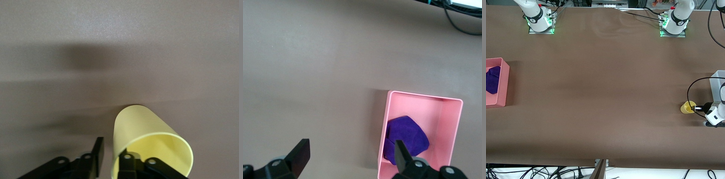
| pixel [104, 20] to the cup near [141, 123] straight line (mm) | 119 |
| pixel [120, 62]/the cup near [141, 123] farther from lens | pixel [120, 62] |
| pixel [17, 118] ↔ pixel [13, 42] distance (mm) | 94 |
